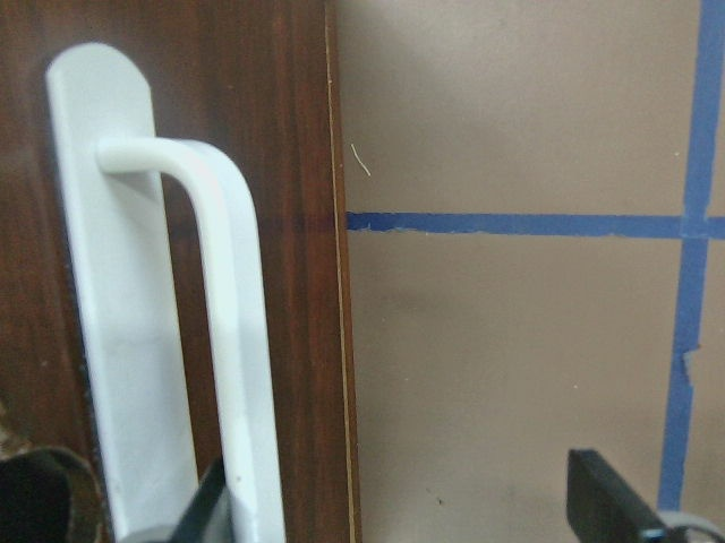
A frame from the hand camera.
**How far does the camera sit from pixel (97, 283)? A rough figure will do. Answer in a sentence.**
From the lens, pixel (97, 283) is about 0.12 meters away.

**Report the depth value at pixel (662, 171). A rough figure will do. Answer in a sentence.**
Looking through the camera, pixel (662, 171) is about 0.23 meters away.

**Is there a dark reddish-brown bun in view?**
nope

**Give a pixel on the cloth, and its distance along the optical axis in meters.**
The camera can't see the cloth from here.

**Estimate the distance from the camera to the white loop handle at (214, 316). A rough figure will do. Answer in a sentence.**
The white loop handle at (214, 316) lies at roughly 0.12 meters from the camera.

